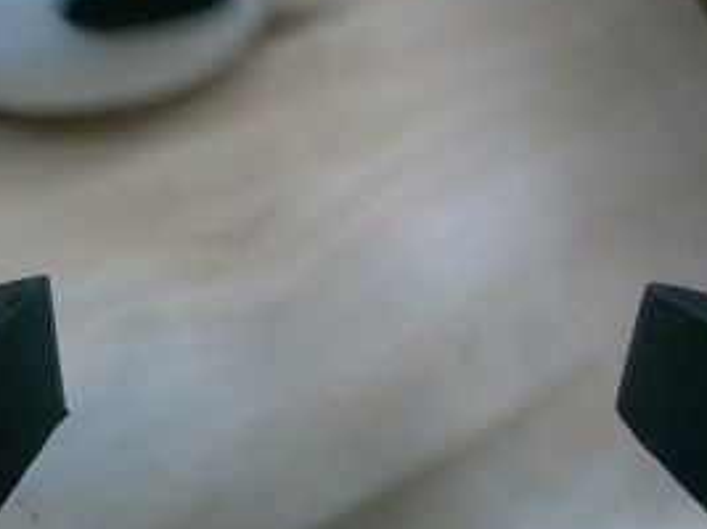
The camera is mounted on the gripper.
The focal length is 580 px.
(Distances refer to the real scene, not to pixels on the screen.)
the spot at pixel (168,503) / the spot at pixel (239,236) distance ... 7.2cm
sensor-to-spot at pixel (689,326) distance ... 7.8cm
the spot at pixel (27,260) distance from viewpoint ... 15.0cm
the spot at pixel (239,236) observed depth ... 16.0cm
